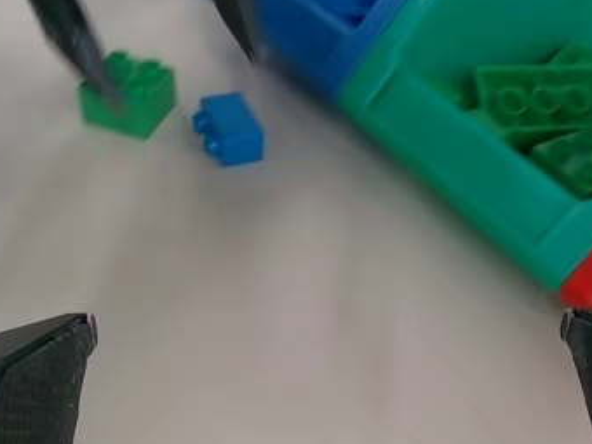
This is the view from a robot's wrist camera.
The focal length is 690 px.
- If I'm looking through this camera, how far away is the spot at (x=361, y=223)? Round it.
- Estimated at 11 in.
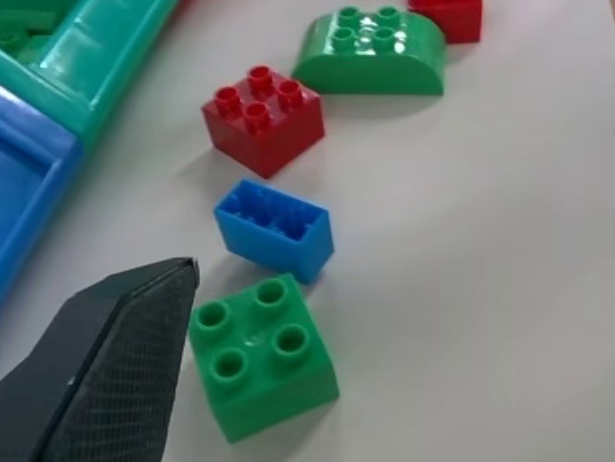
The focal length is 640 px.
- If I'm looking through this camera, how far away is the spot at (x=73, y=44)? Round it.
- Estimated at 9 in.
